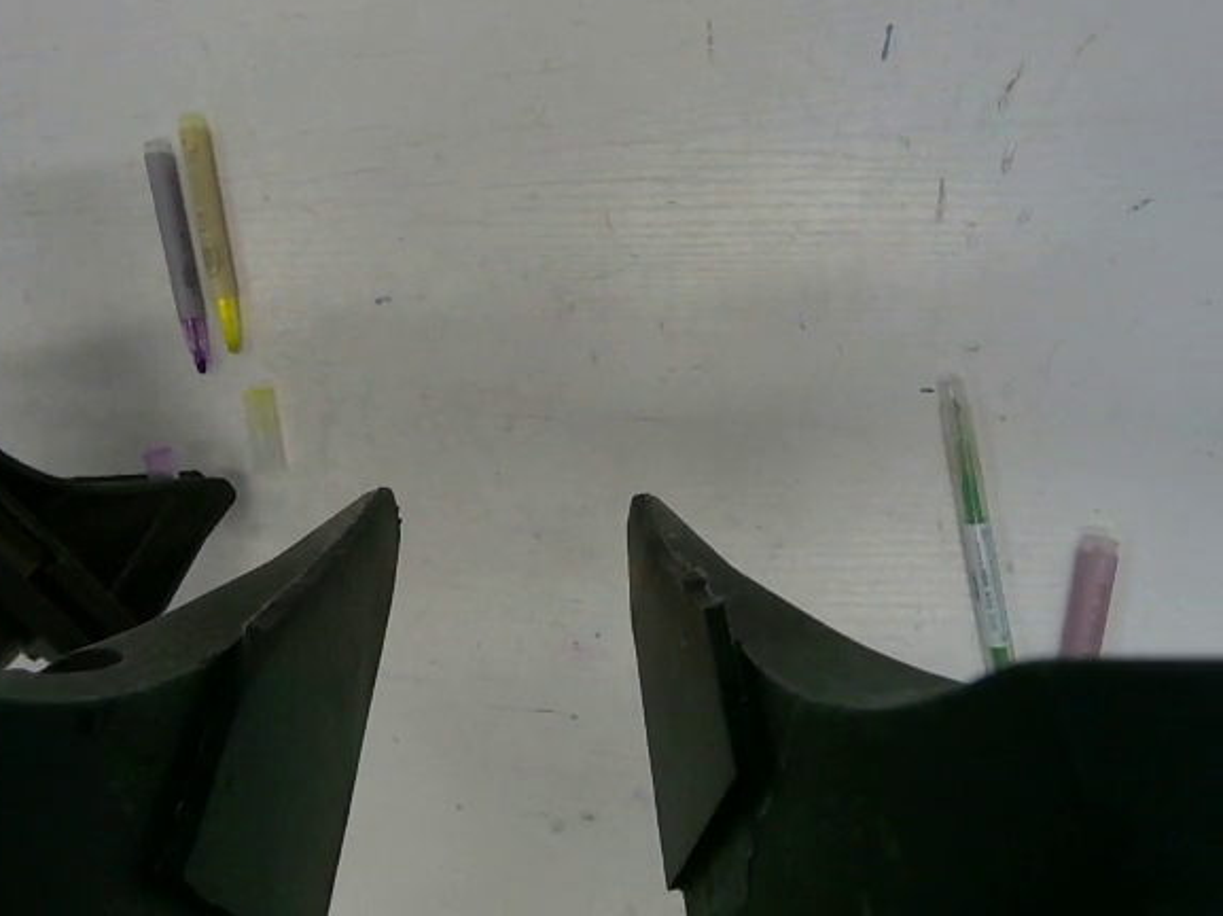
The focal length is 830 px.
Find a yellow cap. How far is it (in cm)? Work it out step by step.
Position in the image: (263, 425)
Endpoints: (257, 384), (271, 470)
Span in the image = √((271 - 257)² + (470 - 384)²) = 87 px
True span ≈ 4.1 cm
Distance = focal length · true span / span in the image = 830 · 4.1 / 87 = 39.1 cm
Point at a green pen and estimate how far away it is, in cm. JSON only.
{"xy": [973, 524], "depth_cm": 31.0}
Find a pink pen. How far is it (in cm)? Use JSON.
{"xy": [1088, 594], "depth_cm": 30.3}
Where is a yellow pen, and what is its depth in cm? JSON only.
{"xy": [213, 259], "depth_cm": 36.9}
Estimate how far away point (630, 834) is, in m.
0.370
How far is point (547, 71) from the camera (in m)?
0.327
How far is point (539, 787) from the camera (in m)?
0.378
